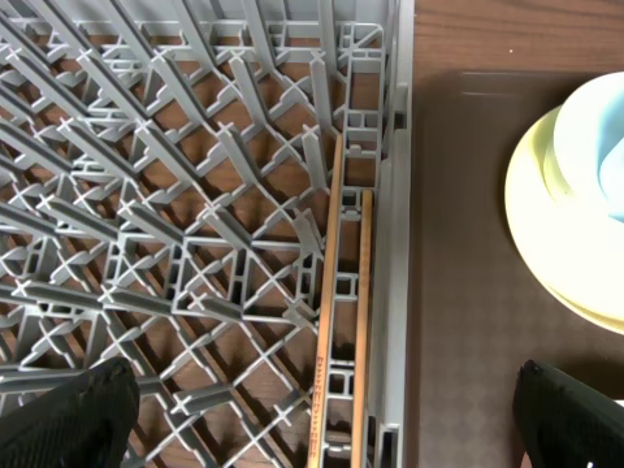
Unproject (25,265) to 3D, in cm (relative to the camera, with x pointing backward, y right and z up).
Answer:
(-33.5, -22.6, -2.5)

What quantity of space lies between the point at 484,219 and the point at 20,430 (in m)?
0.317

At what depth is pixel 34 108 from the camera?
38.1 centimetres

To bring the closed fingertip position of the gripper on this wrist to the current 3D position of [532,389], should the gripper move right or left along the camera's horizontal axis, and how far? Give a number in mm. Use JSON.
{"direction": "right", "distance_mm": 45}

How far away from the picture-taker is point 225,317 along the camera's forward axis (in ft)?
0.955

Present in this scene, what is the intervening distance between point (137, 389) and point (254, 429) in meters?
0.212

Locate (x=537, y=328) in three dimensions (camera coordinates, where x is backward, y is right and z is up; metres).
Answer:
(-0.297, 0.161, -0.067)

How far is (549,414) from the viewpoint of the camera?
0.079 meters

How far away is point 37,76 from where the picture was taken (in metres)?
0.314

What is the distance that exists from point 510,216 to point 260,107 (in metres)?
0.207

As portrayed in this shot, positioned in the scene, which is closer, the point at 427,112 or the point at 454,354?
the point at 454,354

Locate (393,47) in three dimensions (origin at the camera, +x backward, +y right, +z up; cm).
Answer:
(-28.5, 5.5, 12.7)

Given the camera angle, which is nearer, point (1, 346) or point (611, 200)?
point (611, 200)

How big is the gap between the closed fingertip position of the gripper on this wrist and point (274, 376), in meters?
0.222

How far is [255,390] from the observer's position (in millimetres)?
304

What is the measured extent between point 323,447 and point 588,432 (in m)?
0.235

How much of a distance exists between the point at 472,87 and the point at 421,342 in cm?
21.7

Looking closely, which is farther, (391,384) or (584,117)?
(584,117)

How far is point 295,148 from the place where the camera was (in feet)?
1.119

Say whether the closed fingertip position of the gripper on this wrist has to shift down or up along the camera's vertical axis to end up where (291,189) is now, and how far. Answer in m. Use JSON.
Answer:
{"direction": "up", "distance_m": 0.070}

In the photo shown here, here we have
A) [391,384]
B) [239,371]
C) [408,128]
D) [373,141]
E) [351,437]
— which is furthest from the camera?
[373,141]

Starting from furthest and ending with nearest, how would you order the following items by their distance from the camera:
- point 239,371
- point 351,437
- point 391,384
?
point 239,371 → point 351,437 → point 391,384

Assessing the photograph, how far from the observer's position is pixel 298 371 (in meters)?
0.303

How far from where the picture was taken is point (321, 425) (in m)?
0.276

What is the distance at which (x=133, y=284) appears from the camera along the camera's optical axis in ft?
1.064

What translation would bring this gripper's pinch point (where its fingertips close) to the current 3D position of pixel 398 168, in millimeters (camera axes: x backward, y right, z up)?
(-141, 47, 71)

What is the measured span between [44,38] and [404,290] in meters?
0.417
